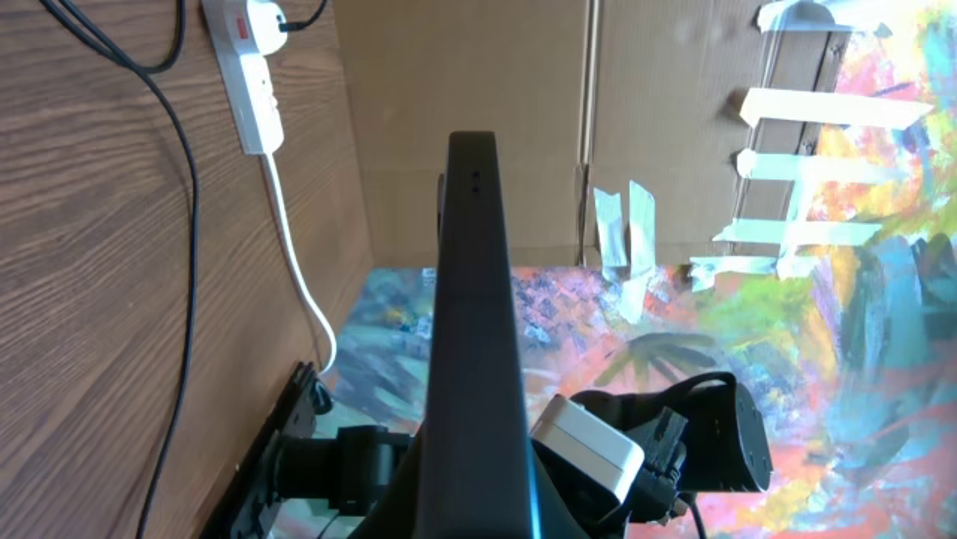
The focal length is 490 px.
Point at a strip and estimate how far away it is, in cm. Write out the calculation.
Pixel: (755, 231)
Edges: (724, 230), (872, 235)
Size in the image = √((872 - 724)² + (235 - 230)²) = 148 px
Real size ≈ 31.2 cm
Distance from the camera = focal length · real size / size in the image = 490 · 31.2 / 148 = 103.3 cm
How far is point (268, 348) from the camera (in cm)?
57.1
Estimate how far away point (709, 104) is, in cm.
86.4
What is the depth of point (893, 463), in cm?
126.2
